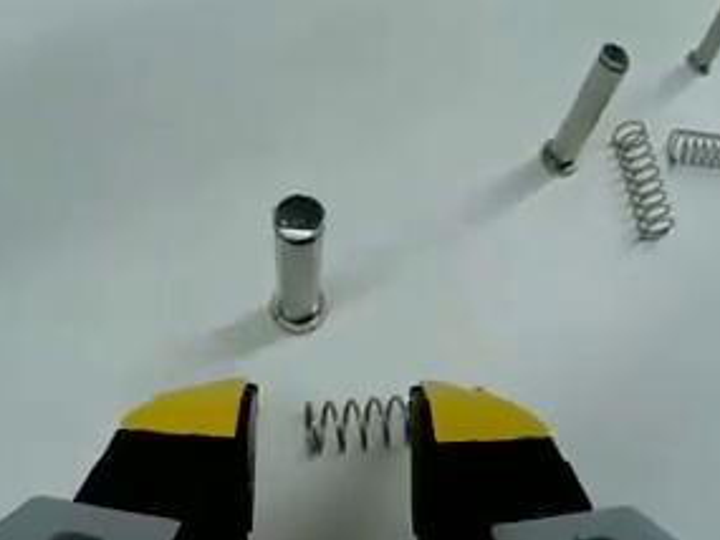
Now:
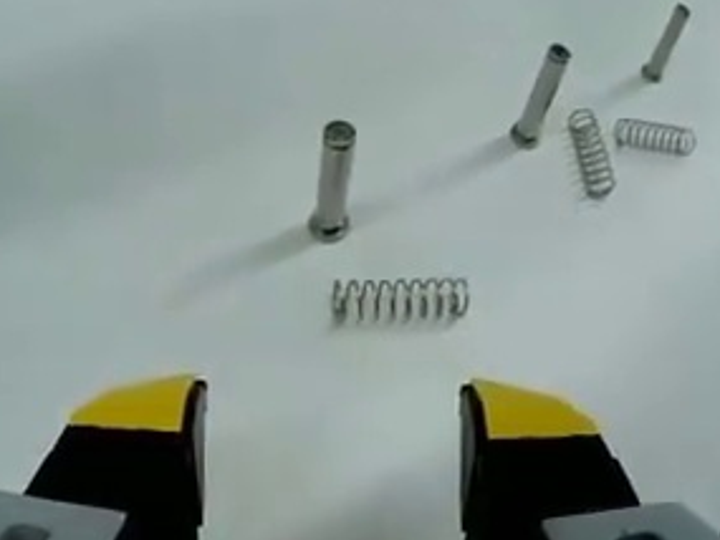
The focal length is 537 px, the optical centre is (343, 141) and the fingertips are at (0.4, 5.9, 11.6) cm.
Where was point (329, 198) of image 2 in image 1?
[295, 281]
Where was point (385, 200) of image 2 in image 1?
[378, 264]
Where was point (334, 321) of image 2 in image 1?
[312, 447]
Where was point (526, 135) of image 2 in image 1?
[562, 158]
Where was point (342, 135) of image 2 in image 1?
[304, 216]
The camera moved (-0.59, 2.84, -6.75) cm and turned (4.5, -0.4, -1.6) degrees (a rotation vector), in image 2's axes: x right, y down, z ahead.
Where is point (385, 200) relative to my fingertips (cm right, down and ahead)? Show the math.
Same point in image 1: (378, 264)
Lens distortion: small
Corrected for the turn = (378, 264) rotated by (-4.5, 0.4, 1.6) degrees = (378, 310)
Disparity in y = 310 − 200 = 110 px
Pixels from centre = 310 − 141 = 169 px
Depth = (focal length × move down − pixels from centre × move ahead) / disparity = (537 × 2.84 − 169 × (-6.75)) / 110 = (1525.08 − (-1140.75)) / 110 = 2665.83 / 110 = 24.2 cm
Right of the camera = (x − centre x) × depth / focal length = (385 − 343) × 24.2 / 537 = 1.9 cm
Down from the camera = (y − centre y) × depth / focal length = (200 − 141) × 24.2 / 537 = 2.7 cm
Offset = (right, down, depth) − fingertips = (1.9, 2.7, 24.2) − (0.4, 5.9, 11.6) = (1.5, -3.2, 12.6) cm
Would the fingertips close on that exact spot? no
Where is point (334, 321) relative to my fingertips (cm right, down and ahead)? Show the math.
Same point in image 1: (312, 447)
Lens distortion: too large to triangulate
Depth by eye ≈ 19.9 cm
Right of the camera ≈ -0.3 cm
Down from the camera ≈ 7.0 cm
Offset = (right, down, depth) − fingertips = (-0.3, 7.0, 19.9) − (0.4, 5.9, 11.6) = (-0.7, 1.1, 8.3) cm
Would the fingertips close on that exact spot? no
